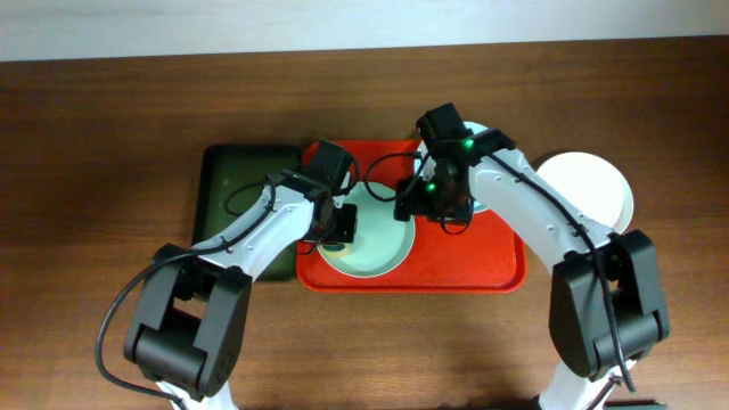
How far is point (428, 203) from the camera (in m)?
0.782
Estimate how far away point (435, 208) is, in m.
0.779
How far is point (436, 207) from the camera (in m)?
0.774
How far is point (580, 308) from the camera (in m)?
0.462
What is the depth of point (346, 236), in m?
0.821
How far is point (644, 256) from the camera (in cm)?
46.7
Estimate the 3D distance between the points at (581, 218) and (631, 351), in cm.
13.2
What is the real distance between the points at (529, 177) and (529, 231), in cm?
6.4
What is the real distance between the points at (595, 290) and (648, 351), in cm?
10.7
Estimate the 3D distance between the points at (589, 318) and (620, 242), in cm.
7.5
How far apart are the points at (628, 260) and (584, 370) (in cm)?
11.3
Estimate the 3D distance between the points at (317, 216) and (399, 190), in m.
0.178
